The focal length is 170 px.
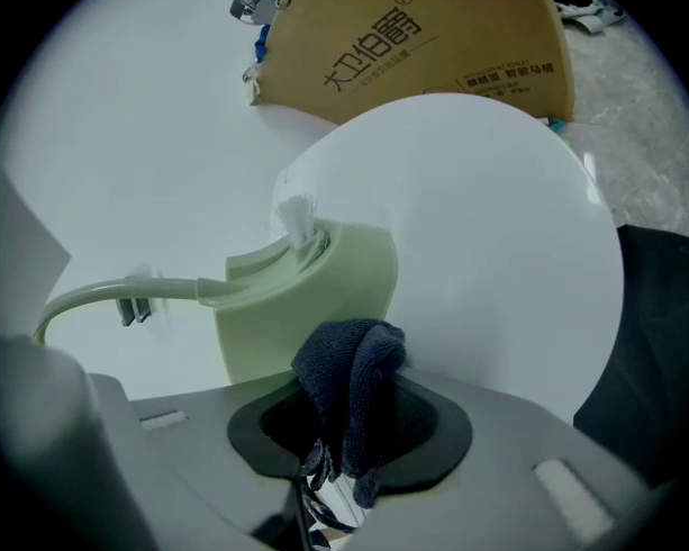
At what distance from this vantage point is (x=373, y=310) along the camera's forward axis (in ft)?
0.385

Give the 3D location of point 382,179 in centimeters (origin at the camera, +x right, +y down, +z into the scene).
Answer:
(3.2, -8.3, 13.3)

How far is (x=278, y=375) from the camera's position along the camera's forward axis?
0.082 m

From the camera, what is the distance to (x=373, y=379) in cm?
7.6

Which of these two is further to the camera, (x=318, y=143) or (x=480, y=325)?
(x=318, y=143)

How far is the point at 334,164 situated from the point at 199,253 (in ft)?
2.111

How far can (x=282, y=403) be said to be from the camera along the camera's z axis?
0.060 metres

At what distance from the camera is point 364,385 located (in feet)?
0.243

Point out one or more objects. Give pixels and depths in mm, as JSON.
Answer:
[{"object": "dark blue cloth", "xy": [352, 376], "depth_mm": 77}]

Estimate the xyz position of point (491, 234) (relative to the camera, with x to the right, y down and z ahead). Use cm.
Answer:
(7.7, -2.2, 7.0)

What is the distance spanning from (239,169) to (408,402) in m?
0.770

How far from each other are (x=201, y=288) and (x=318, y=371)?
0.096m

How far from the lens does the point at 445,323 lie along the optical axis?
0.304 ft

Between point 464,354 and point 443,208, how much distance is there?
0.295ft

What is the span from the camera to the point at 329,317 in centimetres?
9.8

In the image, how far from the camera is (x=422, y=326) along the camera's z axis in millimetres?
107

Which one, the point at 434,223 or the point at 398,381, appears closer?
the point at 398,381

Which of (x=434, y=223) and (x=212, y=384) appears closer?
(x=434, y=223)
